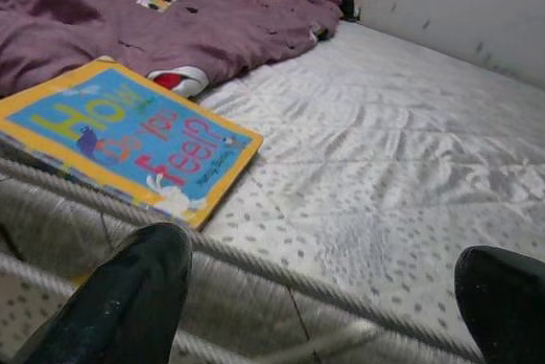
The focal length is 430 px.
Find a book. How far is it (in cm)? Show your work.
Location: (110, 132)
Endpoints: (30, 89), (232, 183)
Span in pixels = sqrt((232 - 30)**2 + (183 - 89)**2) = 223 px
Actual span ~ 18.6 cm
Distance from the camera = focal length * actual span / span in pixels = 430 * 18.6 / 223 = 35.9 cm
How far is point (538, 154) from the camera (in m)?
0.726
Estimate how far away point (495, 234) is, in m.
0.437
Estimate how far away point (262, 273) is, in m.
0.297
